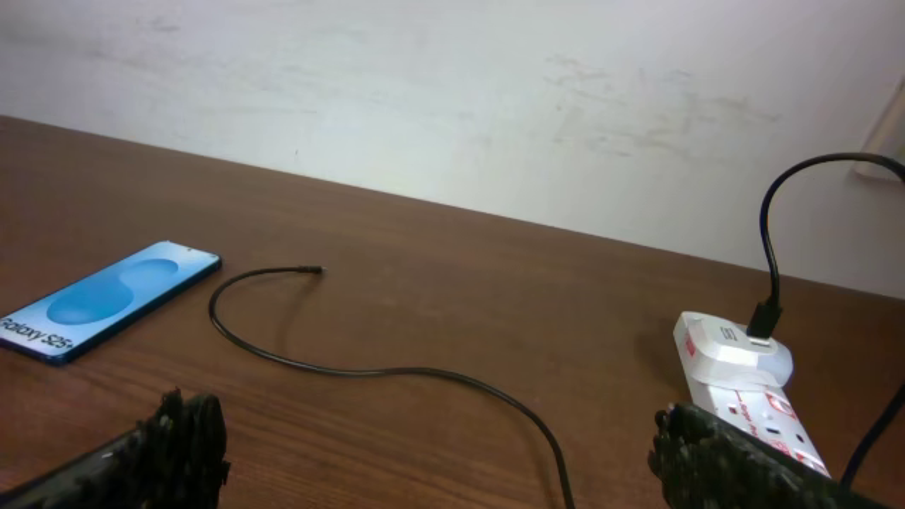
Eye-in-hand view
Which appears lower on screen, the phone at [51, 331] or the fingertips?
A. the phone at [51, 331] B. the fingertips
B
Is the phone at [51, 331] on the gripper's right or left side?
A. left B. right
A
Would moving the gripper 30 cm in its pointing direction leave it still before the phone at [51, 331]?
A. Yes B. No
B
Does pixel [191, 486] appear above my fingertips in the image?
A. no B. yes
A
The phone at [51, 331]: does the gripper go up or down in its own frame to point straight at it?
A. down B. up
A
